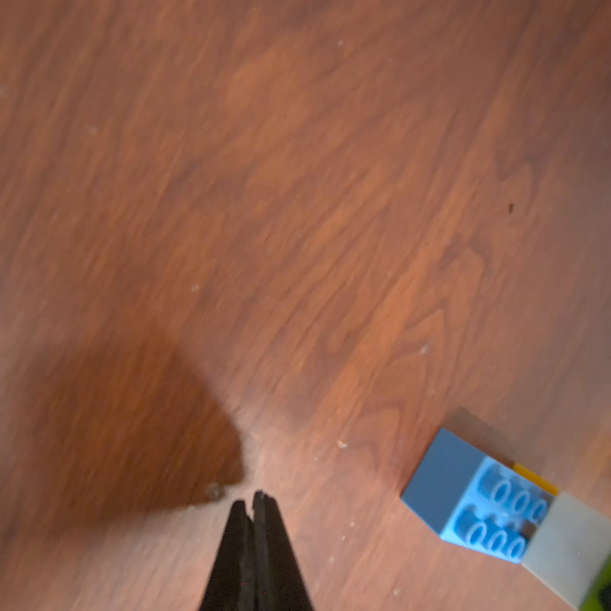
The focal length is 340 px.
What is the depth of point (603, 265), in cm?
14.7
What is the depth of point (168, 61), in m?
0.068
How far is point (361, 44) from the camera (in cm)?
8.3
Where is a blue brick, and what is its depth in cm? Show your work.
Pixel: (485, 510)
Edge pixels: (451, 542), (499, 463)
Span in pixels = √((499 − 451)² + (542 − 463)²) = 92 px
True span ≈ 3.1 cm
Distance from the camera = focal length × true span ÷ span in pixels = 340 × 3.1 ÷ 92 = 11.5 cm
